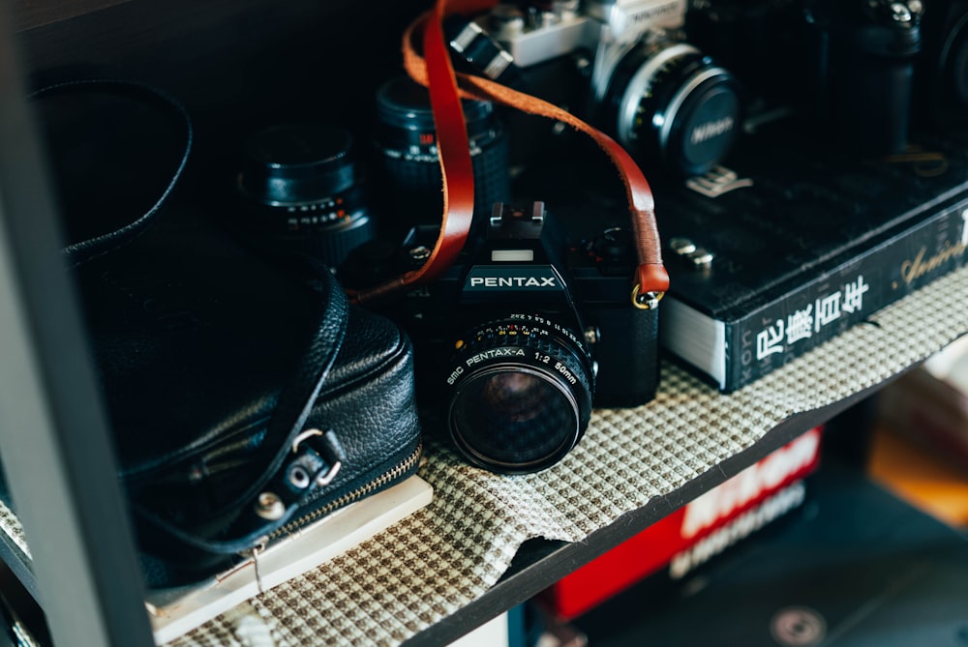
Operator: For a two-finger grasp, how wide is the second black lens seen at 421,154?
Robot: Something like 6.5 cm.
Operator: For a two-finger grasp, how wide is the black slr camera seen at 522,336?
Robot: Something like 14.1 cm.
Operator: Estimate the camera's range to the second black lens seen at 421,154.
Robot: That's 77.4 cm.
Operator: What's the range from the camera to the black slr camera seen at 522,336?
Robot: It's 68.2 cm away.
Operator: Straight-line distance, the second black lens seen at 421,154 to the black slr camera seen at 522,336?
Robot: About 13.4 cm.
